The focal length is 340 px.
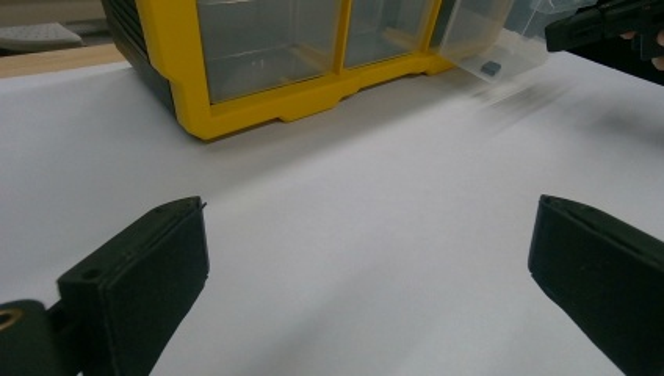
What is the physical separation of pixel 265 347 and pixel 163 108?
0.675 feet

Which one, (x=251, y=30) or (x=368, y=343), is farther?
(x=251, y=30)

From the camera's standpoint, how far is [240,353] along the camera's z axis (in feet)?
0.464

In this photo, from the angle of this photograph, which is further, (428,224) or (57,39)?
(57,39)

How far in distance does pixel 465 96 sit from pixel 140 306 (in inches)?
13.92

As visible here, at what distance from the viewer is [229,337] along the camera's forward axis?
0.146 m

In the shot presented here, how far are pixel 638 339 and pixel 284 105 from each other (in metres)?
0.232

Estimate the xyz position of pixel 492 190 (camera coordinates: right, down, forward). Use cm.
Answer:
(11.4, 0.1, 24.1)

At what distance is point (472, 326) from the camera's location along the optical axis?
16.3cm

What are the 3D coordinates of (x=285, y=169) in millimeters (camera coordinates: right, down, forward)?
(-32, -12, 231)

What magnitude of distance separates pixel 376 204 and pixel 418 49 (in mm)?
214

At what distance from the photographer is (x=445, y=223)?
0.212 metres

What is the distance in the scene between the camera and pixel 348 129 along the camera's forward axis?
0.276 metres

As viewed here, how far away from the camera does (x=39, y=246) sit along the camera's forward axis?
16.6 centimetres

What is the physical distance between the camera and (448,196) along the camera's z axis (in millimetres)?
230

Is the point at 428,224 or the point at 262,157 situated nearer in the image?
the point at 428,224

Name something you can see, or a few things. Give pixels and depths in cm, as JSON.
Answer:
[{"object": "cabinet", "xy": [259, 102], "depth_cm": 24.3}]

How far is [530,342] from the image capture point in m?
0.161
